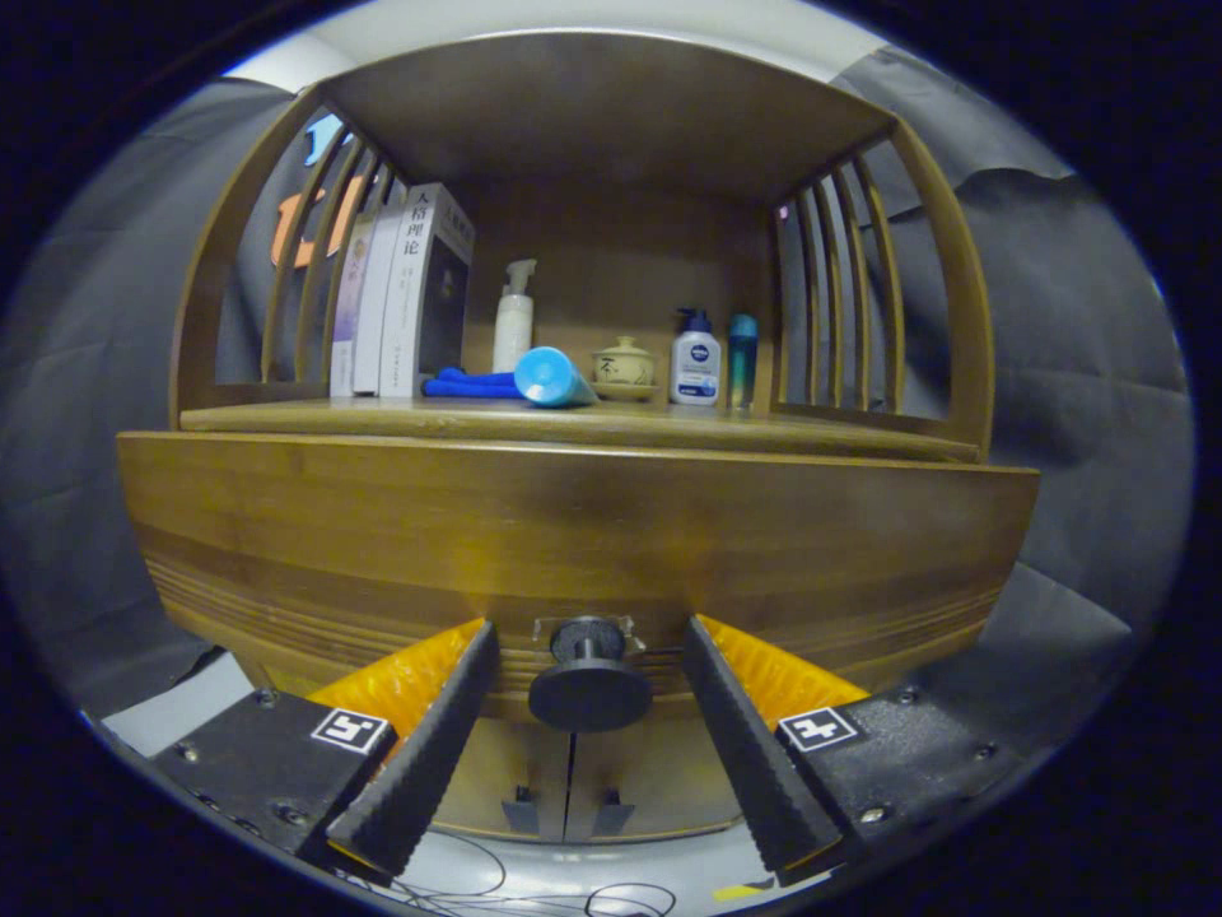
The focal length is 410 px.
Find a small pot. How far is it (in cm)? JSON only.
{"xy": [624, 364], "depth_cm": 42.8}
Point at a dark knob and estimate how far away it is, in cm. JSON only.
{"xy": [589, 692], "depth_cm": 11.2}
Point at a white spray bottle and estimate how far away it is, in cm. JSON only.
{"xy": [511, 339], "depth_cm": 44.5}
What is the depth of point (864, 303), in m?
0.30
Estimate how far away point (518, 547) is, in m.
0.14
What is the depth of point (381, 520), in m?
0.14
